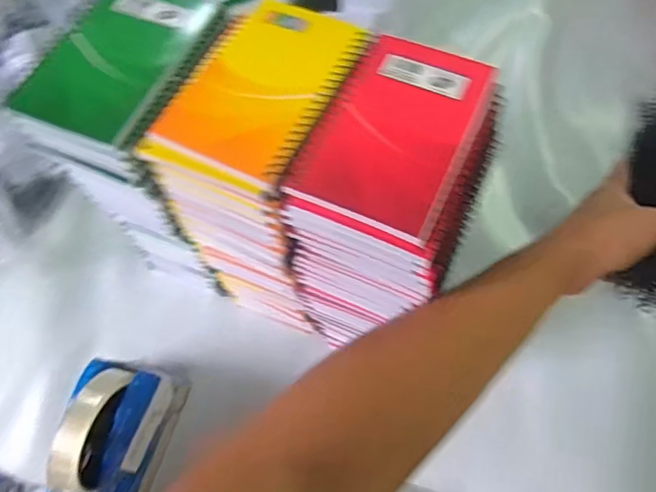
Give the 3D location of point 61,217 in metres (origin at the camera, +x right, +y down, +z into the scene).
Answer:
(-0.293, -0.035, 0.594)

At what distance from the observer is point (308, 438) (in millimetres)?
255

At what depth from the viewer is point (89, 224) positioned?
59.7cm

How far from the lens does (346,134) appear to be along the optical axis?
29.3cm

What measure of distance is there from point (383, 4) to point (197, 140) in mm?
405

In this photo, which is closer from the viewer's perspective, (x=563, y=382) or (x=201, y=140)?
(x=201, y=140)

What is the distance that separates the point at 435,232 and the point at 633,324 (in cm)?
31.1

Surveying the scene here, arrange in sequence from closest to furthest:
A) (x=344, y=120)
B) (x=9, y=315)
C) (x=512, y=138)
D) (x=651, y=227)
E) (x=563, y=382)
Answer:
(x=344, y=120) → (x=651, y=227) → (x=563, y=382) → (x=9, y=315) → (x=512, y=138)

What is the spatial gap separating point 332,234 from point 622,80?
53.9 cm

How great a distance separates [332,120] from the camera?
300 mm

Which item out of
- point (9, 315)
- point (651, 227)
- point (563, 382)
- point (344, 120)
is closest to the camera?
point (344, 120)

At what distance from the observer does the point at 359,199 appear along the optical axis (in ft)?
0.90

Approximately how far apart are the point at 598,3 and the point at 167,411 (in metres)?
0.73

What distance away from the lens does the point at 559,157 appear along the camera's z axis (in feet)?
1.99

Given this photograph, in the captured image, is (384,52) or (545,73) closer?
(384,52)

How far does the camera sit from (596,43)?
0.66 metres

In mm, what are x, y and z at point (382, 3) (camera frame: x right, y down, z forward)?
(67, -293, 602)

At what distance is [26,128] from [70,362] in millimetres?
297

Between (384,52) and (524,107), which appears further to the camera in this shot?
(524,107)

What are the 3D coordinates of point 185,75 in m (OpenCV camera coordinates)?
(-0.090, -0.110, 0.330)

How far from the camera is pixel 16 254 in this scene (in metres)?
0.56

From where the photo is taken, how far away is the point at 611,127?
0.60m

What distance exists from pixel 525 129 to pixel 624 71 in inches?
6.19
